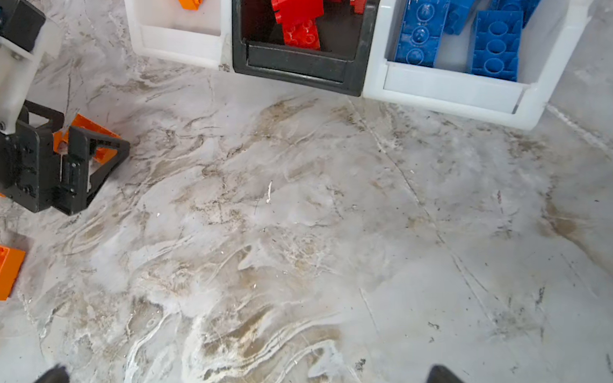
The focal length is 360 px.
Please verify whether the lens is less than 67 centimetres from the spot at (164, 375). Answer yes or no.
Yes.

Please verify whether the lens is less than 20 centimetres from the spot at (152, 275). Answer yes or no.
No.

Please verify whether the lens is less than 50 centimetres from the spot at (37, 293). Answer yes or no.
Yes.

